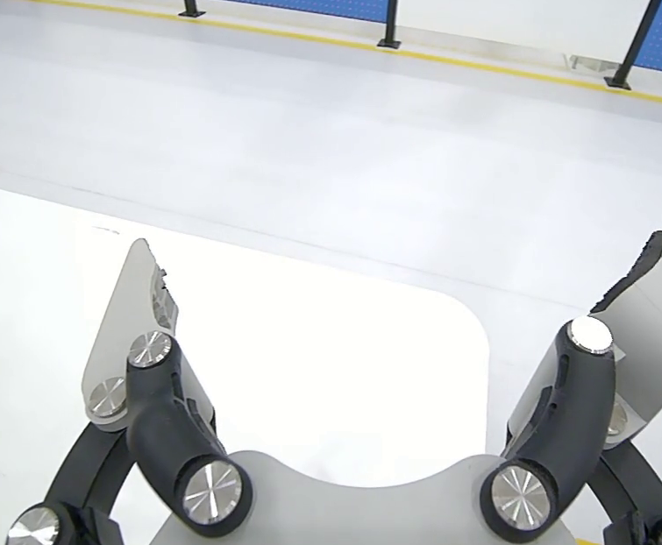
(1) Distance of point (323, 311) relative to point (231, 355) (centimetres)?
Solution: 7.3cm
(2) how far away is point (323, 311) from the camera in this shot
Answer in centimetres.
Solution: 35.1cm
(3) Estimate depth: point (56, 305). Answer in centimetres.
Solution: 36.2cm
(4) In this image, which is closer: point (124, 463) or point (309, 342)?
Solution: point (124, 463)
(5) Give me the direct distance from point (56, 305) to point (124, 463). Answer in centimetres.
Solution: 32.2cm
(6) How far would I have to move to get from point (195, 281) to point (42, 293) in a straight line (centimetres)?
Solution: 11.9cm
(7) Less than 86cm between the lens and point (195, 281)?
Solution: yes
